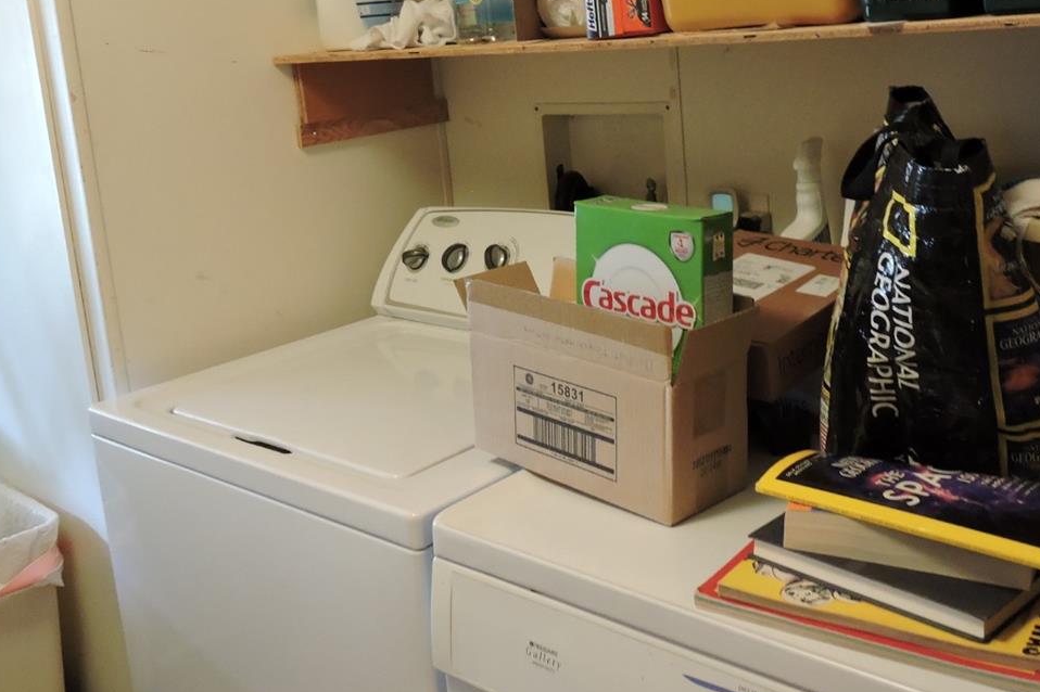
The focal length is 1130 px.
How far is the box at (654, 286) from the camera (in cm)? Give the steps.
Edges: (675, 204), (676, 363)
True size: about 16.4 cm
Size in the image = sqrt((676 - 675)^2 + (363 - 204)^2) = 159 px
Distance = focal length * true size / size in the image = 1130 * 16.4 / 159 = 116.6 cm
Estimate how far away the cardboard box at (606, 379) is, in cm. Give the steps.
Edges: (472, 393), (747, 393)
True size: about 29.2 cm
Size in the image = 747 - 472 = 275 px
Distance = focal length * true size / size in the image = 1130 * 29.2 / 275 = 120.0 cm
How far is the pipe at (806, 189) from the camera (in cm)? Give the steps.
Edges: (819, 136), (800, 240)
True size: about 14.9 cm
Size in the image = sqrt((819 - 800)^2 + (240 - 136)^2) = 106 px
Distance = focal length * true size / size in the image = 1130 * 14.9 / 106 = 158.8 cm
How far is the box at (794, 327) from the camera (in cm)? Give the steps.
Edges: (776, 234), (776, 402)
True size: about 20.0 cm
Size in the image = 402 - 234 = 168 px
Distance = focal length * true size / size in the image = 1130 * 20.0 / 168 = 134.5 cm
